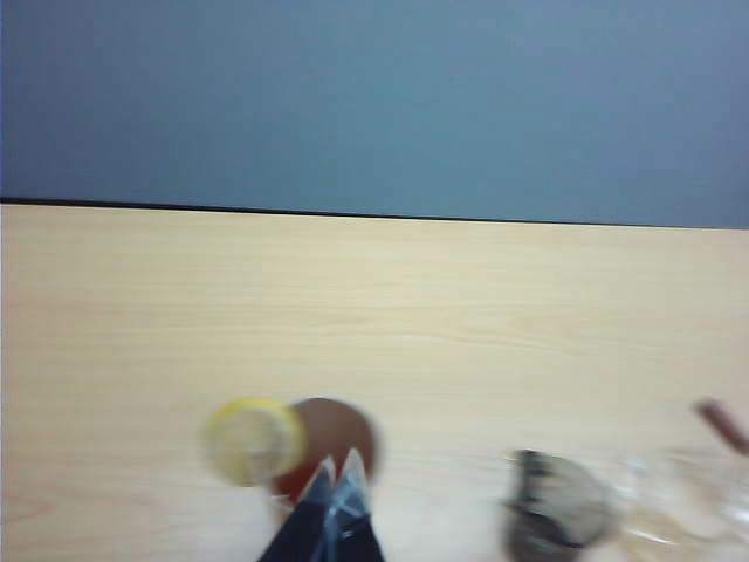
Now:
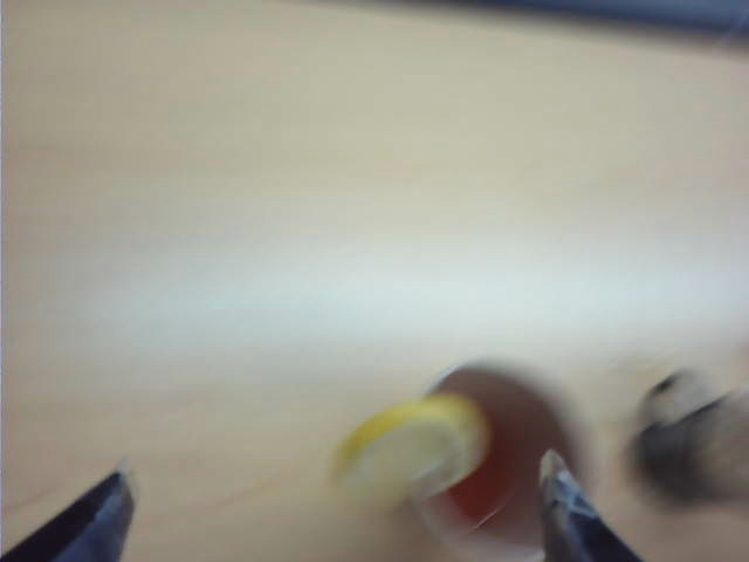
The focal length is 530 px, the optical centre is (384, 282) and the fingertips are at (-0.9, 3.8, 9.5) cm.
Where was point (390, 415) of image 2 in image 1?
[236, 403]
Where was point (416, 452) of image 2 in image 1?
[251, 433]
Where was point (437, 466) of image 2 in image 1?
[265, 447]
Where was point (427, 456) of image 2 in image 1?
[259, 437]
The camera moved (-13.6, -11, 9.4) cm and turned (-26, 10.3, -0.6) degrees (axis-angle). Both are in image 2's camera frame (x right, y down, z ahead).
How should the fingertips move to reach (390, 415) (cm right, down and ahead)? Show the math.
Match in image 1: (236, 403)
Lens distortion: small
Corrected for the turn = (236, 403) rotated by (26, -10.3, 0.6) degrees = (125, 155)
Shift in x = 125 - 390 = -265 px
Pixels from centre = 125 - 384 = -259 px
Depth = (focal length * move right - pixels from centre * move ahead) / shift = (530 * (-13.6) - (-259) * 9.4) / (-265) = (-7208 - (-2434.6)) / (-265) = -4773.4 / (-265) = 18.0 cm
Right of the camera = (x - centre x) * depth / focal length = (390 - 384) * 18.0 / 530 = 0.2 cm
Down from the camera = (y - centre y) * depth / focal length = (415 - 282) * 18.0 / 530 = 4.5 cm
From the fingertips = (right, down, depth) - fingertips = (0.2, 4.5, 18.0) - (-0.9, 3.8, 9.5) = (1.1, 0.7, 8.5) cm
If I closed now, would that point be between the fingertips? no
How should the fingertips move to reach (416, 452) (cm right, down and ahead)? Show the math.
Match in image 1: (251, 433)
Lens distortion: small
Corrected for the turn = (251, 433) rotated by (26, -10.3, 0.6) degrees = (147, 187)
Shift in x = 147 - 416 = -269 px
Pixels from centre = 147 - 384 = -237 px
Depth = (focal length * move right - pixels from centre * move ahead) / shift = (530 * (-13.6) - (-237) * 9.4) / (-269) = (-7208 - (-2227.8)) / (-269) = -4980.2 / (-269) = 18.5 cm
Right of the camera = (x - centre x) * depth / focal length = (416 - 384) * 18.5 / 530 = 1.1 cm
Down from the camera = (y - centre y) * depth / focal length = (452 - 282) * 18.5 / 530 = 5.9 cm
From the fingertips = (right, down, depth) - fingertips = (1.1, 5.9, 18.5) - (-0.9, 3.8, 9.5) = (2.0, 2.1, 9.0) cm
If I closed now, would that point be between the fingertips? no
